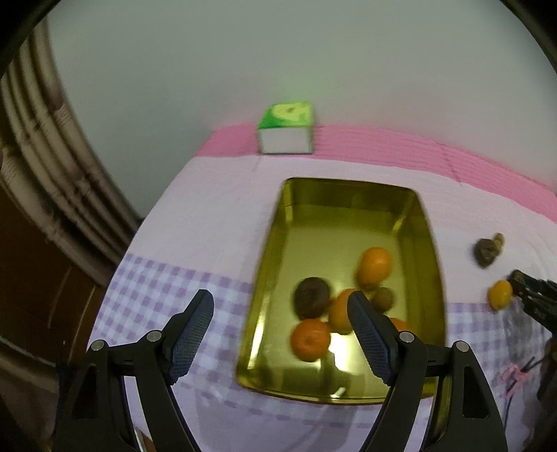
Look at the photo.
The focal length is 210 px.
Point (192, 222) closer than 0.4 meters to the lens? Yes.
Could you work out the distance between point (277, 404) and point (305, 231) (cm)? The straight-line distance between point (277, 404) and point (305, 231) is 20.0 centimeters.
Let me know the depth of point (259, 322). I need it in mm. The depth of point (259, 322) is 199 millimeters.
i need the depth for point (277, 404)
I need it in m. Seen from the camera, point (277, 404) lies at a depth of 0.153 meters.
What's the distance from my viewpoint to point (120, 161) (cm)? The camera sees point (120, 161) at a depth of 65.4 centimeters.
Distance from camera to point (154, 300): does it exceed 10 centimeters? Yes.
